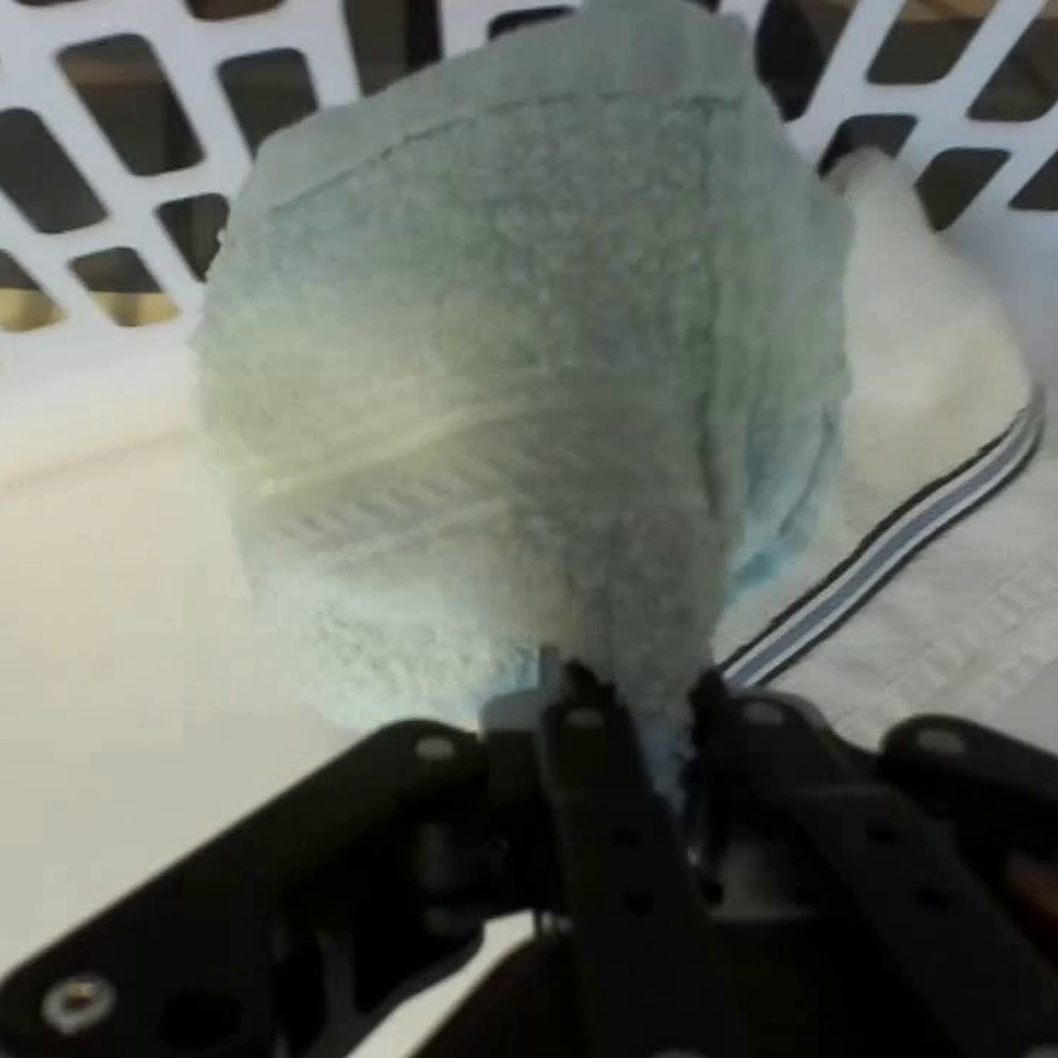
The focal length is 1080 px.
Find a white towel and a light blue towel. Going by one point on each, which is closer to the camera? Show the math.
White towel: pixel (938, 592), depth ~ 35.7 cm
Light blue towel: pixel (519, 335), depth ~ 14.7 cm
Comparison: 14.7 < 35.7
Closer: light blue towel
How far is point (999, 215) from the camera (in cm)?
34.1
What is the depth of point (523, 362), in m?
0.146
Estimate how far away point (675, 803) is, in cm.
13.1
